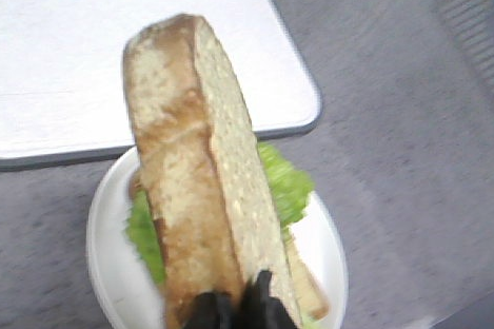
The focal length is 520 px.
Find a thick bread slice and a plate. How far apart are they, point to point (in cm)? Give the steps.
Thick bread slice: at (204, 180), depth ~ 11.7 cm
Plate: at (124, 290), depth ~ 30.8 cm
Offset across the image ~ 8.1 cm
Depth offset = 30.8 - 11.7 = 19.1 cm
Straight-line distance = sqrt(offset across the image**2 + depth offset**2) = sqrt(8.1**2 + 19.1**2) = 20.7 cm
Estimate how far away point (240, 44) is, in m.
0.46
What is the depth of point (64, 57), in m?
0.36
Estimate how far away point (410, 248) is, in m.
0.45
